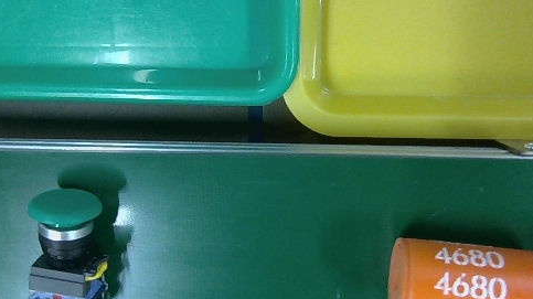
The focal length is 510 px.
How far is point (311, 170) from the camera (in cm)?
28.9
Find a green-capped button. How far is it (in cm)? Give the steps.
Pixel: (59, 209)
Opposite edges: (28, 208), (102, 208)
Size in the image = 102 - 28 = 74 px
Real size: about 4.0 cm
Distance from the camera = focal length * real size / size in the image = 510 * 4.0 / 74 = 27.6 cm
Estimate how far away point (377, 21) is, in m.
0.33
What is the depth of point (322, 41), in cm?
33.3
